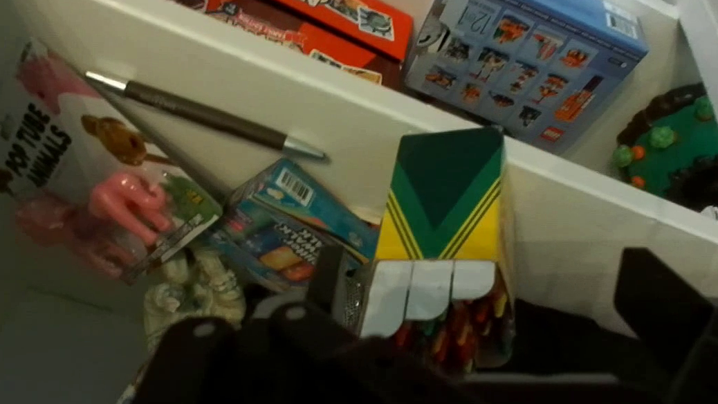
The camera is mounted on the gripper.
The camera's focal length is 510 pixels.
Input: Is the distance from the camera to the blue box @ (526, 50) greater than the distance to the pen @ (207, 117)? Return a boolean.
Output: True
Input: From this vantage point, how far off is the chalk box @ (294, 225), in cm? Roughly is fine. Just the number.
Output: 32
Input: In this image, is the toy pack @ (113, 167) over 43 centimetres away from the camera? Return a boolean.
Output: False
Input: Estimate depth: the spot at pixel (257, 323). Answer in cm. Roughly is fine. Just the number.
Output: 12
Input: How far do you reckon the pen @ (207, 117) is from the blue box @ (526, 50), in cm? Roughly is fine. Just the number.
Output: 31
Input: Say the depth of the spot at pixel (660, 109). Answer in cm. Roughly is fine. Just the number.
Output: 54
